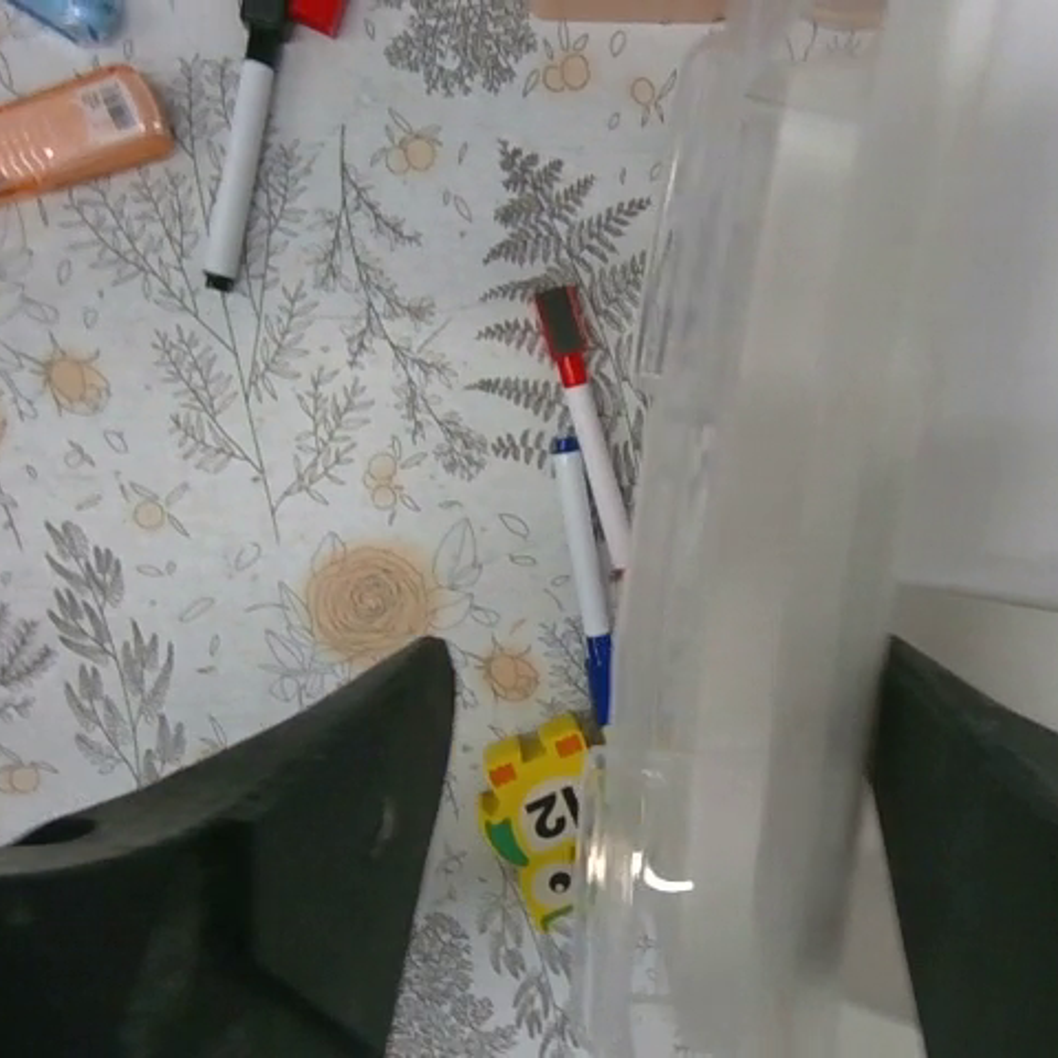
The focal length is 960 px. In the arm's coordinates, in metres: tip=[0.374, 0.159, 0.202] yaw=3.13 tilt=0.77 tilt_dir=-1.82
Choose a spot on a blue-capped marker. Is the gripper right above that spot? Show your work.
Blue-capped marker: pixel (569, 463)
Where the gripper would land: (541, 519)
Gap right in the image ≈ 0.010 m
Gap up in the image ≈ 0.020 m
Image right, in the arm's axes = (cos(yaw), sin(yaw)) = (cos(3.13), sin(3.13)) = (-1.000, 0.012)
Image up, in the arm's axes = (-sin(yaw), cos(yaw)) = (-0.012, -1.000)
Move = gap right × image right + gap up × image up = 0.010 × (-1.000, 0.012) + 0.020 × (-0.012, -1.000) = (-0.010, -0.020) m
Target = tip + move = (0.374, 0.159) + (-0.010, -0.020) = (0.364, 0.139) m
Length of the move = √((-0.010)² + (-0.020)²) = 0.022 m
Lined up (within 0.02 m)? 0.022 ≥ 0.02, so no
